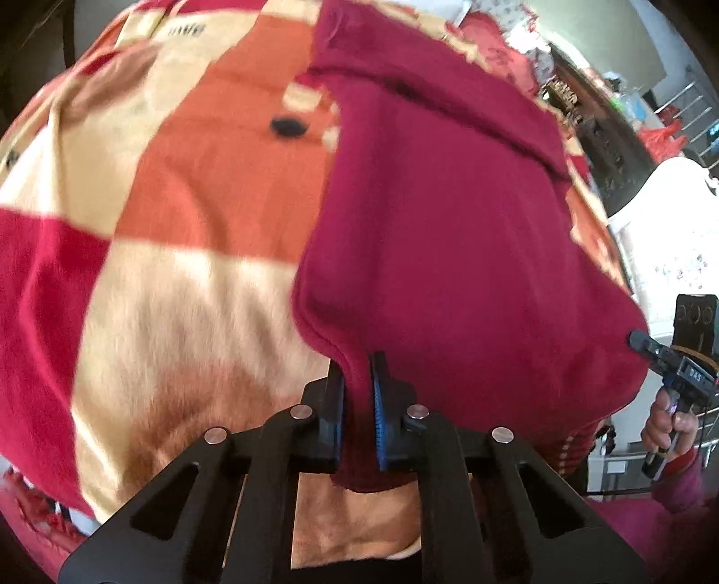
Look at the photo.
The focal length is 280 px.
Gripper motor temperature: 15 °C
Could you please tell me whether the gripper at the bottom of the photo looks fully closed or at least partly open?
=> At least partly open
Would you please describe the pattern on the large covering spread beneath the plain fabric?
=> It has large blocks of colour in orange, cream and red.
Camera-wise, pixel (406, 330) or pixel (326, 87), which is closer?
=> Pixel (406, 330).
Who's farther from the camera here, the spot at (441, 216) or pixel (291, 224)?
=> The spot at (441, 216).
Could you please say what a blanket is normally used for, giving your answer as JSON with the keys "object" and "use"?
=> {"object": "blanket", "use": "keeping people warm, especially in bed"}
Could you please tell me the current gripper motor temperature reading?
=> 15 °C
